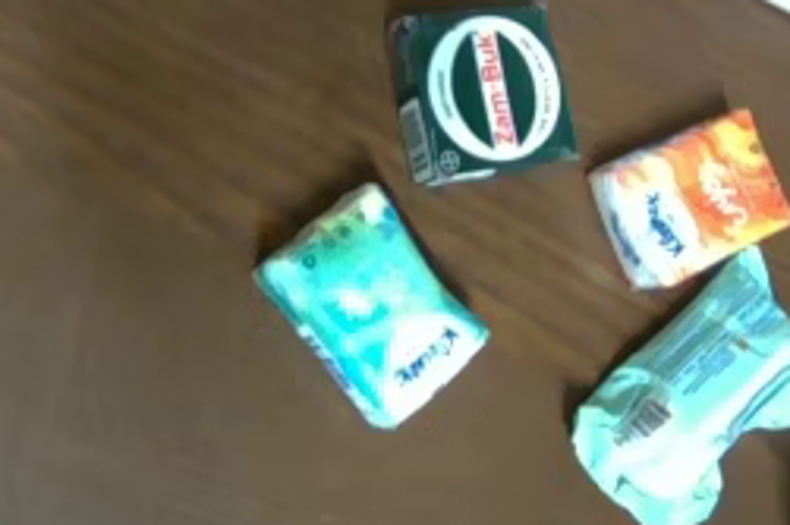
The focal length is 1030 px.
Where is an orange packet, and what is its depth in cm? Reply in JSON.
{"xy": [694, 202], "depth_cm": 41.3}
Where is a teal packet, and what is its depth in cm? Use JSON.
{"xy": [719, 378], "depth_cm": 40.0}
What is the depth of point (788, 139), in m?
0.471
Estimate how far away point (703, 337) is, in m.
0.412
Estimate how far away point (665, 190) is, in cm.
41.0
